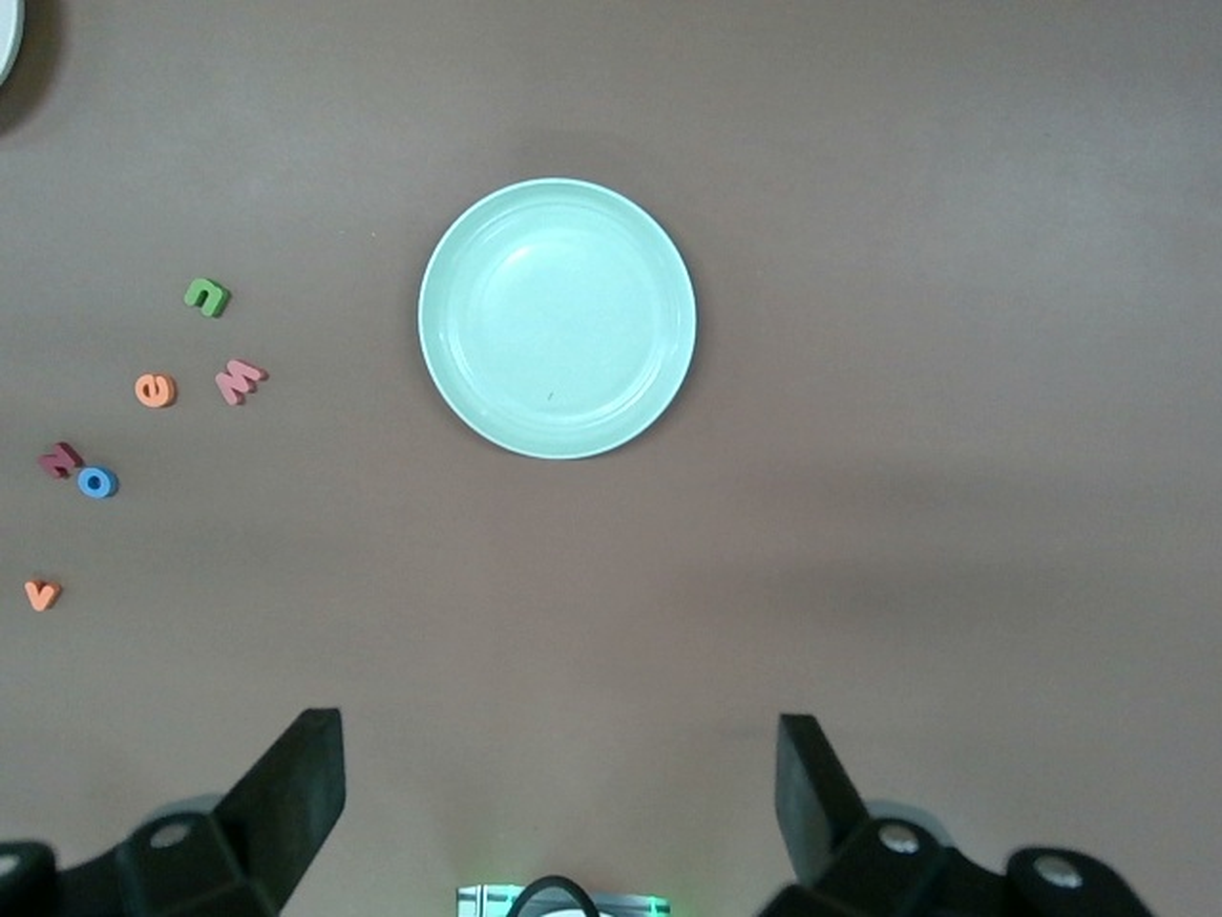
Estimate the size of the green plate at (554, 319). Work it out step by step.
True span: about 20.0 cm
Edges: (557, 178), (557, 459)
Apparent span = 459 - 178 = 281 px
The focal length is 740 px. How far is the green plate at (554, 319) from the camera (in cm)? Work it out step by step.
Depth = focal length * true span / apparent span = 740 * 20.0 / 281 = 52.7 cm
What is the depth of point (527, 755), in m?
0.638
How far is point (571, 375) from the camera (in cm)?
55.9
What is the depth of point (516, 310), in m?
0.547
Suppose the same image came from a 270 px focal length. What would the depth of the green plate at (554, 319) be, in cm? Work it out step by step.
Depth = focal length * true span / apparent span = 270 * 20.0 / 281 = 19.2 cm
